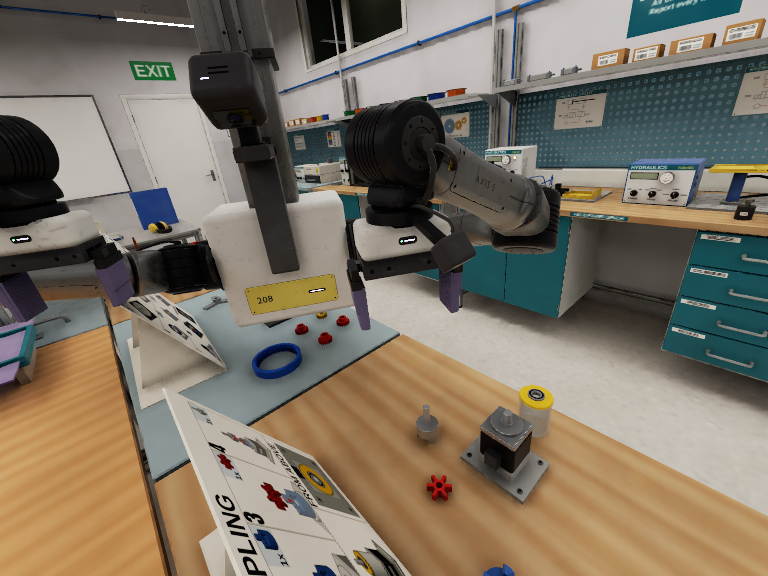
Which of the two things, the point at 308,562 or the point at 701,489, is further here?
the point at 701,489

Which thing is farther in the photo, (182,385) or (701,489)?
(182,385)

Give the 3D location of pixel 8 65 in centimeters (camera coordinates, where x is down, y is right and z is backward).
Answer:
(-227.1, -383.3, -338.3)

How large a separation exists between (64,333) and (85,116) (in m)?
4.160

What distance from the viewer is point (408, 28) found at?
2922mm

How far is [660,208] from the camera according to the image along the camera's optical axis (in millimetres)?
1624

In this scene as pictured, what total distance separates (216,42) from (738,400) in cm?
242.9

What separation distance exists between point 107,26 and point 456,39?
402.0 cm

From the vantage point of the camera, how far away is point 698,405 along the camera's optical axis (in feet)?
5.175

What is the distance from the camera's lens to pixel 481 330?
2.327 m

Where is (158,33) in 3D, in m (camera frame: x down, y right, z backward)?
(-3.128, -2.772, -4.074)

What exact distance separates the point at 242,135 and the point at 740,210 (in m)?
1.867

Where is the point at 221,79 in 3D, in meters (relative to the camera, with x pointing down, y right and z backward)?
(-0.292, -0.228, -0.464)

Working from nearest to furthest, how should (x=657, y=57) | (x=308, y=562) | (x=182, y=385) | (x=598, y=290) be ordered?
1. (x=308, y=562)
2. (x=182, y=385)
3. (x=657, y=57)
4. (x=598, y=290)

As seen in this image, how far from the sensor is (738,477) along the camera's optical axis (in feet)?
4.142

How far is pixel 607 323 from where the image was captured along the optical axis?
2254 millimetres

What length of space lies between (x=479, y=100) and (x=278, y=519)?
305.6cm

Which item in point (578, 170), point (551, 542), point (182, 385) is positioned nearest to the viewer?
point (551, 542)

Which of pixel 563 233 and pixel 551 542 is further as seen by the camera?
pixel 563 233

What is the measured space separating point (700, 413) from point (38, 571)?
2237mm

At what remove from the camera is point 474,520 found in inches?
18.77

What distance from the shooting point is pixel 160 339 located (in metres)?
0.815

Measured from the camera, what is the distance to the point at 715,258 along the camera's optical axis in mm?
1419
